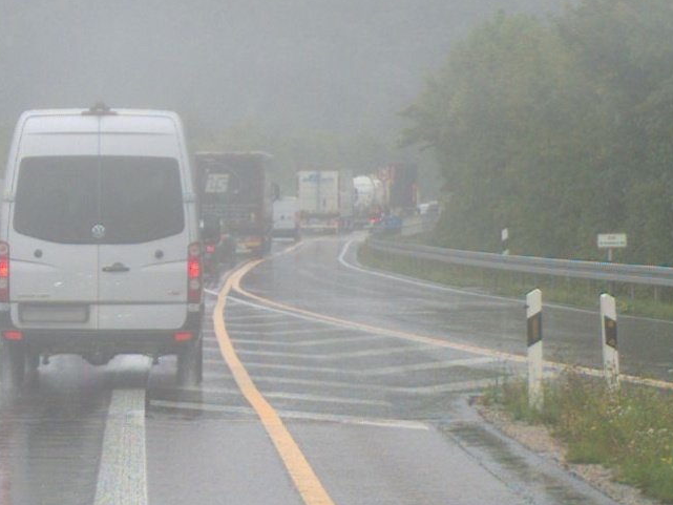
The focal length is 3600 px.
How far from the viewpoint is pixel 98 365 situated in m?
33.2

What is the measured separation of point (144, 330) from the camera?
33111mm

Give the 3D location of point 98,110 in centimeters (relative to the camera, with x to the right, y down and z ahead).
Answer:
(-220, -131, 3328)

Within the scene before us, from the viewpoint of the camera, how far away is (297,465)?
76.2 feet

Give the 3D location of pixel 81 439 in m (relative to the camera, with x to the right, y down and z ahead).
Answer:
(-2.36, 1.71, 33.15)

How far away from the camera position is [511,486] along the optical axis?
21.5 m

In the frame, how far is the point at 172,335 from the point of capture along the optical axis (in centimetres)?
3328

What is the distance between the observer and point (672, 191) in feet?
259

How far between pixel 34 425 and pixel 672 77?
48.9 m

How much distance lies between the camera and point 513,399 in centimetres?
3231

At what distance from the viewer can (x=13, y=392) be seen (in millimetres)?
33452

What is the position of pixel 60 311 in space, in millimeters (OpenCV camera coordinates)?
(-2542, 541, 33035)

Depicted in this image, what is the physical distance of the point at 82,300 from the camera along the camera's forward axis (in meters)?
33.2
